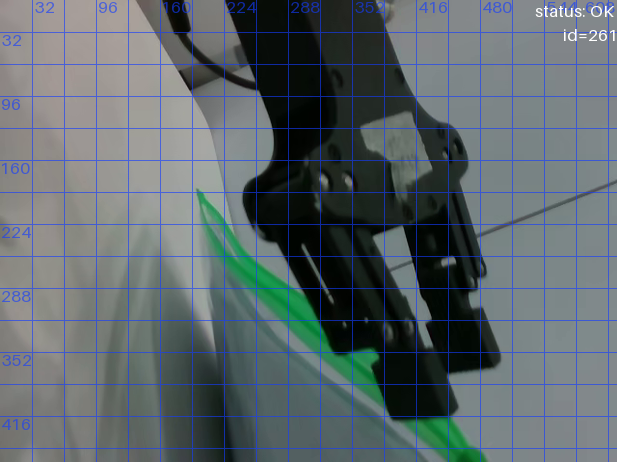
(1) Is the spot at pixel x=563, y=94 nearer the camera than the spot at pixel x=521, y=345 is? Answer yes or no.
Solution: no
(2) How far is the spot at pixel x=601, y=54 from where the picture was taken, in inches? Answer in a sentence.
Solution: The range from the camera to the spot at pixel x=601, y=54 is 24.2 inches.
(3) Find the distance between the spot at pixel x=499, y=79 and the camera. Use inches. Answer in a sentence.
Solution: Seen from the camera, the spot at pixel x=499, y=79 lies at a depth of 25.1 inches.
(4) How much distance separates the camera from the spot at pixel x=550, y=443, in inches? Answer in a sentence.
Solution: As far as I can tell, the spot at pixel x=550, y=443 is 16.7 inches from the camera.
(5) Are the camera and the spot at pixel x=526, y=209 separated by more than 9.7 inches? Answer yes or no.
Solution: yes
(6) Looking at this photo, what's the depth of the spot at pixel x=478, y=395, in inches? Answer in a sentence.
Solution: From the lens, the spot at pixel x=478, y=395 is about 18.1 inches away.
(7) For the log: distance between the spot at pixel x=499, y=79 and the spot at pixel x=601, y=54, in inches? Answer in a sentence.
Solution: A string stretched from the spot at pixel x=499, y=79 to the spot at pixel x=601, y=54 would measure 4.1 inches.
